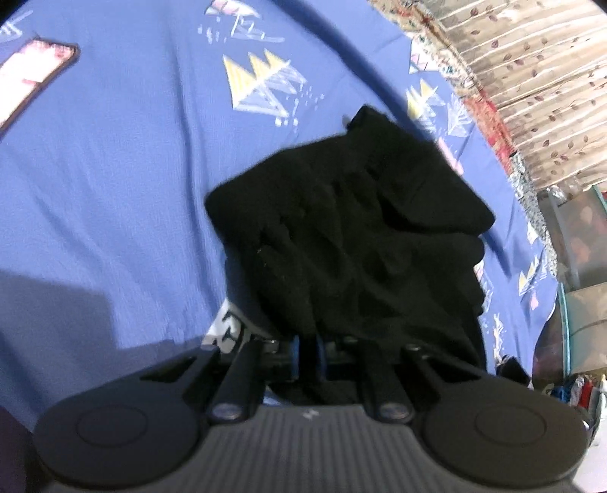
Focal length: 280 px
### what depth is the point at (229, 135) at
18.2 centimeters

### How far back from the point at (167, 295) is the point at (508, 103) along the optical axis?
70.5 centimeters

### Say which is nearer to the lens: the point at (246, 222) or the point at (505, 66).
the point at (246, 222)

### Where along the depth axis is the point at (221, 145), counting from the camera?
17.5 centimeters

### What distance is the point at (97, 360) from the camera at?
9.6 centimeters

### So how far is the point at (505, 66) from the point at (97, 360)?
135.1 centimeters

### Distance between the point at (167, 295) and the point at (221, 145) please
10.7 centimeters

